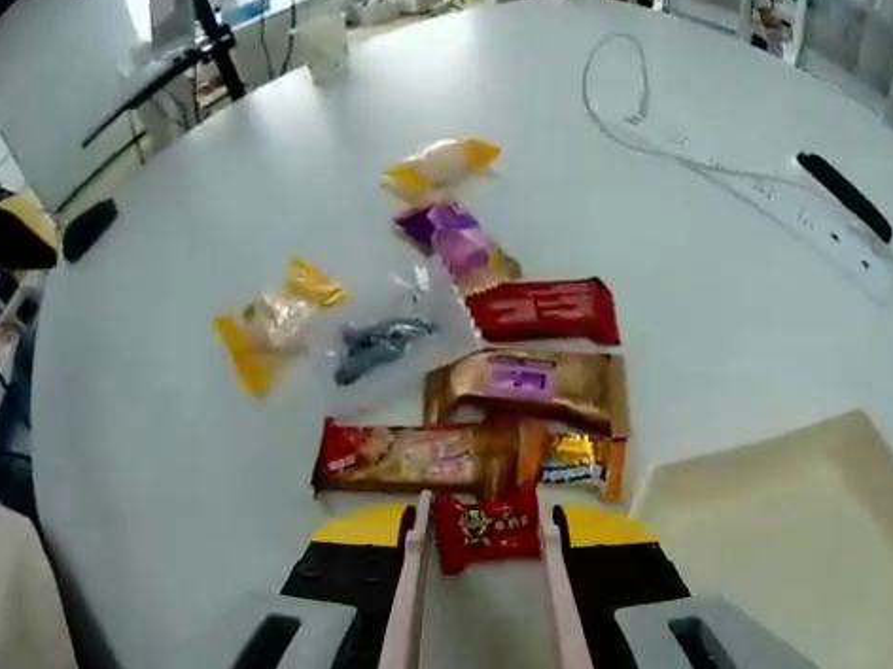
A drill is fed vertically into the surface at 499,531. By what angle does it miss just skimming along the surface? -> 84°.
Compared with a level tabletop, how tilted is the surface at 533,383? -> 5°.
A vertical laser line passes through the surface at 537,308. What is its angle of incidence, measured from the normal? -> 5°.
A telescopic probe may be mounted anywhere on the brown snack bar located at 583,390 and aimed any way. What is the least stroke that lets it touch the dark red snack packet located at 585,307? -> 0.4in.
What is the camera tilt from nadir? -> 33°.
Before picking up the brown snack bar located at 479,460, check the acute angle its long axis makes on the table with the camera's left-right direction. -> 4°.
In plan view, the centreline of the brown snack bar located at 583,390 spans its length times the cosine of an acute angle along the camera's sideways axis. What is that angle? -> 7°.
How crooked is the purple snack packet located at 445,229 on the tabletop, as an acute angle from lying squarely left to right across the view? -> 56°.
